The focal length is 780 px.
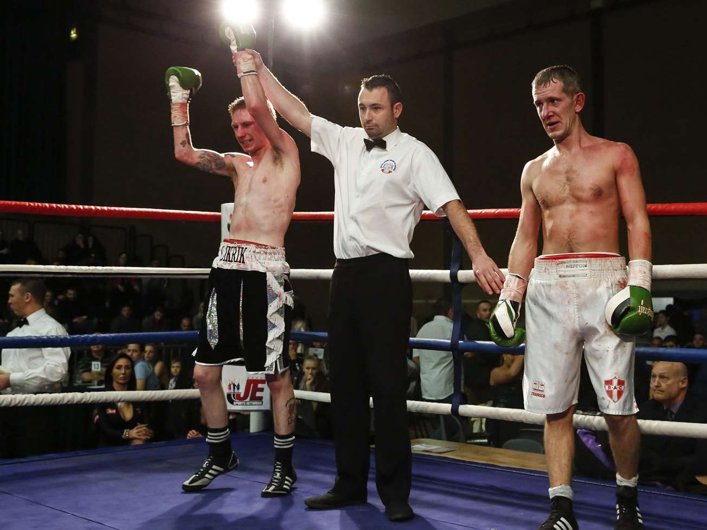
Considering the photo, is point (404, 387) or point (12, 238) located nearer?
point (404, 387)

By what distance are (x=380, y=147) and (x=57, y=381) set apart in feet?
7.05

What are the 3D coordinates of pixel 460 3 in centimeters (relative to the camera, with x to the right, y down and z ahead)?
(147, -360, 1065)

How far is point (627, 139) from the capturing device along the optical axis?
9481mm

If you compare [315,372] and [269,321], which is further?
[315,372]

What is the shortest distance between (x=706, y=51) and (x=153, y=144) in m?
6.91

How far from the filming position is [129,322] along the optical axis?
8.01 metres

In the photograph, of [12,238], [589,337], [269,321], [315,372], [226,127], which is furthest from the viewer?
[226,127]

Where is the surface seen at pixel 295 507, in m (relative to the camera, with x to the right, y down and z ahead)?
(-0.17, 0.69, 2.22)

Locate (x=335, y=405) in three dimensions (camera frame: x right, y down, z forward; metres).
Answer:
(-0.05, 0.42, 2.34)

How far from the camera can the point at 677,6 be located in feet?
29.9

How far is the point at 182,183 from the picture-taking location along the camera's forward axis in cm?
1055

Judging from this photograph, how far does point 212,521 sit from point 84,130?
27.4 ft

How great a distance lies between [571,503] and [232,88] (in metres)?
9.91

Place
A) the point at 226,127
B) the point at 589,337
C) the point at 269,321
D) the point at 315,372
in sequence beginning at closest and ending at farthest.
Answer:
the point at 589,337
the point at 269,321
the point at 315,372
the point at 226,127

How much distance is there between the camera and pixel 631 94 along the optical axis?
9458 mm

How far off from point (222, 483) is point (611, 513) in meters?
1.21

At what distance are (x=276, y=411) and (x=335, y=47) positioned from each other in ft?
33.3

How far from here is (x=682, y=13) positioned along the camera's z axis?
9.08 m

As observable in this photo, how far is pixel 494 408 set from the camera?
2422 mm

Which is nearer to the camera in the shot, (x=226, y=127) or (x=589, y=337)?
(x=589, y=337)

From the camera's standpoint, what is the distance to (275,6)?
5.97 m

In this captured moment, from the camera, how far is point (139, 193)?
9992mm
